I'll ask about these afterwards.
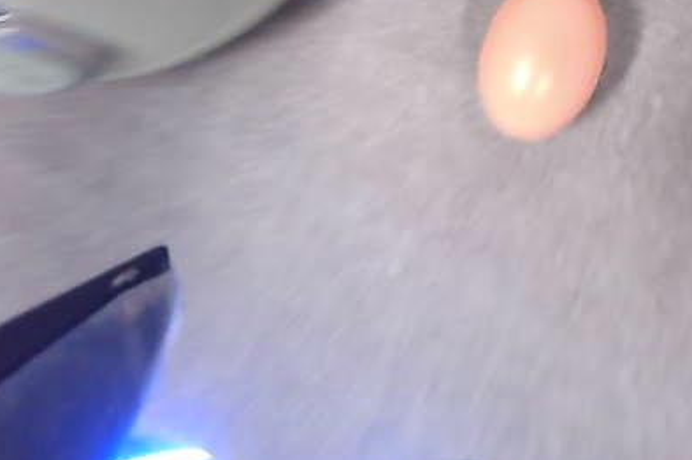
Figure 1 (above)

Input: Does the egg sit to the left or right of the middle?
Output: right
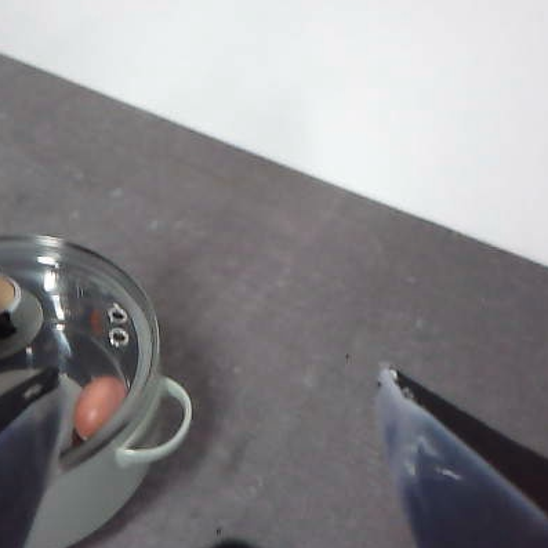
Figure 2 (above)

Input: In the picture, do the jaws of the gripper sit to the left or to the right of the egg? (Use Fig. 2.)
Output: right
